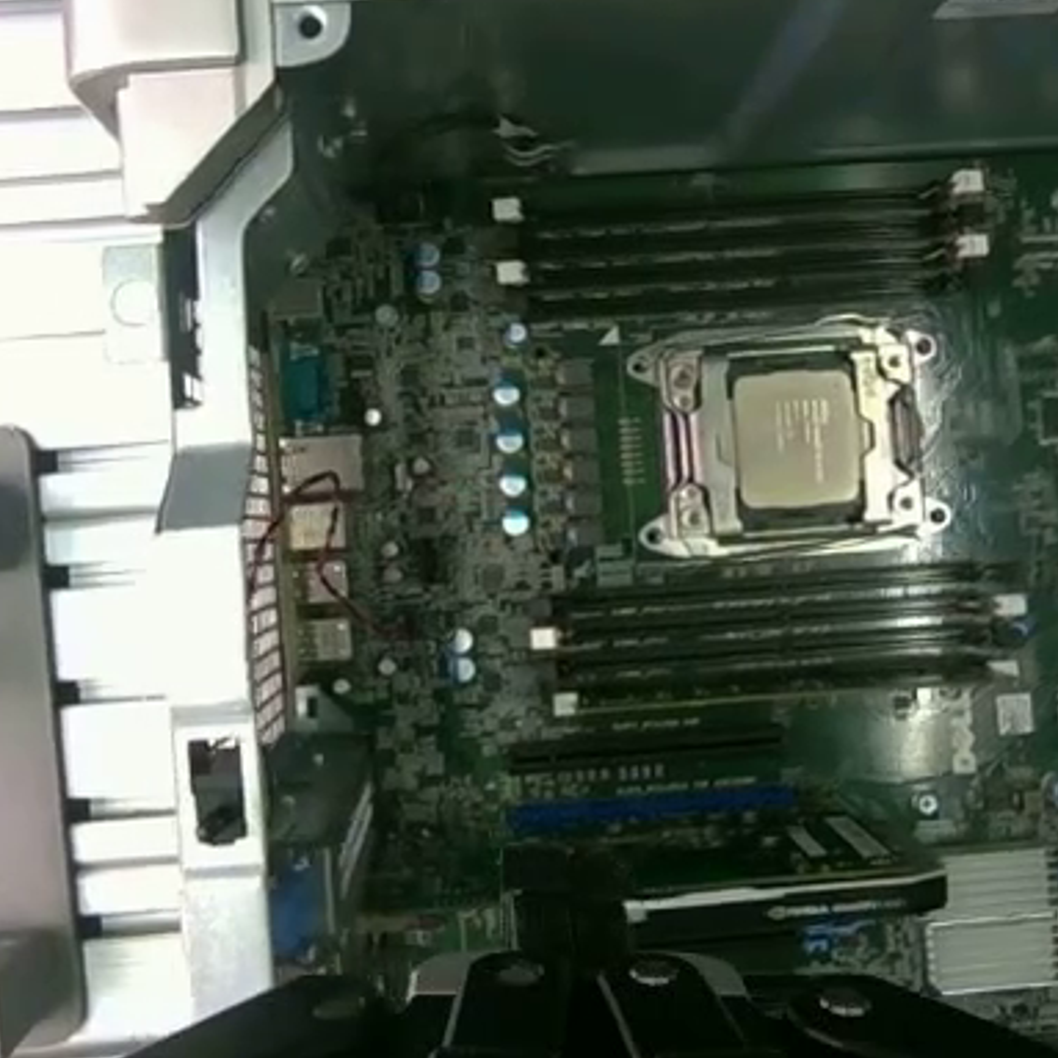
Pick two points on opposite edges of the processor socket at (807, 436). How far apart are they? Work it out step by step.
Actual size ≈ 8.3 cm
Edge pixels: (664, 446), (917, 430)
Apparent size = √((917 − 664)² + (446 − 430)²) = 254 px
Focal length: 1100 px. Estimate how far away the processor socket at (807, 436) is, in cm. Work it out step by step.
Depth = focal length × actual size / apparent size = 1100 × 8.3 / 254 = 35.9 cm
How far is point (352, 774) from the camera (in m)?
0.312
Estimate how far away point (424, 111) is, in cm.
29.7
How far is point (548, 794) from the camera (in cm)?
35.3
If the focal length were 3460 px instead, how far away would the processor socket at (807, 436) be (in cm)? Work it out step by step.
Depth = focal length × actual size / apparent size = 3460 × 8.3 / 254 = 113.1 cm
